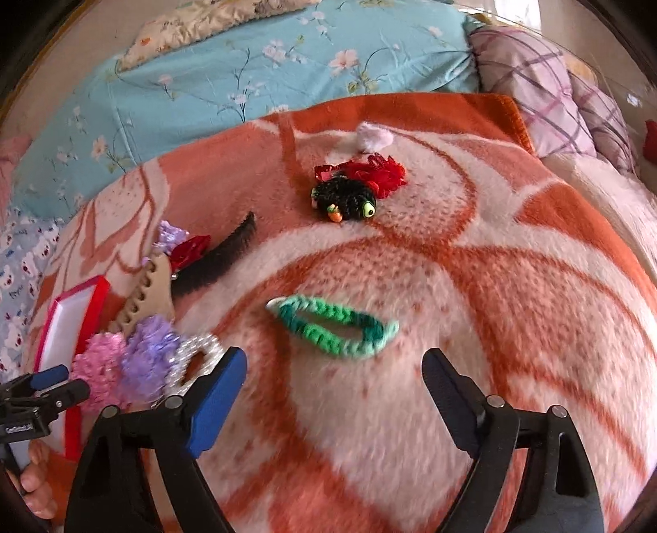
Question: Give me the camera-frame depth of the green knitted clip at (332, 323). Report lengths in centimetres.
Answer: about 17.4 cm

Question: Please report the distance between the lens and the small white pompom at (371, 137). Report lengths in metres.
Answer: about 0.295 m

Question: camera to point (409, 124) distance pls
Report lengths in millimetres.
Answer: about 365 mm

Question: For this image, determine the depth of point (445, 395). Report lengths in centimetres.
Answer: about 8.4 cm

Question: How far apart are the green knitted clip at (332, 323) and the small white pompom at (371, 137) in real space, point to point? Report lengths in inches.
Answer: about 10.1 in

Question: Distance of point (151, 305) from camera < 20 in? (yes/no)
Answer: yes

